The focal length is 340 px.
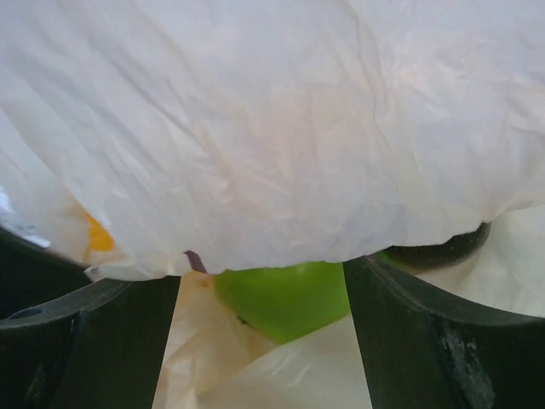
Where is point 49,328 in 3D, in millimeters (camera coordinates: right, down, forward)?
(-43, 23, 62)

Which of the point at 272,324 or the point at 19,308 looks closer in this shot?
the point at 19,308

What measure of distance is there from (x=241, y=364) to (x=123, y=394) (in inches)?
5.08

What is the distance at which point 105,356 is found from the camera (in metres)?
0.081

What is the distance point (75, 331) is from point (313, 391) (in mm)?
165

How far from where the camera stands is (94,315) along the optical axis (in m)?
0.077

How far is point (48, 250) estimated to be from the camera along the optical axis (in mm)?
153

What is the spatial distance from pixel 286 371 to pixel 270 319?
0.128 feet

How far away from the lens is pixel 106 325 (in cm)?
8.1

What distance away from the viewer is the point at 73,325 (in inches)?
2.77

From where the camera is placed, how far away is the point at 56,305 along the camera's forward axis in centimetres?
8.0

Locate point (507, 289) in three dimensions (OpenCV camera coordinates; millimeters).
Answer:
(137, 49, 195)

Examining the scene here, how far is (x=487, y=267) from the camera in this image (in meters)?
0.202

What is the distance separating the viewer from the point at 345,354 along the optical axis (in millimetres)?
199

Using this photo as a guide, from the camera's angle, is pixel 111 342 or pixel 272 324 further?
pixel 272 324

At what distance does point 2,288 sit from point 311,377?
0.537 ft

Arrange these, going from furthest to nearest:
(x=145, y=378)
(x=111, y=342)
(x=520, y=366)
(x=145, y=378), (x=111, y=342), (x=520, y=366)

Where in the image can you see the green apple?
[281, 302]
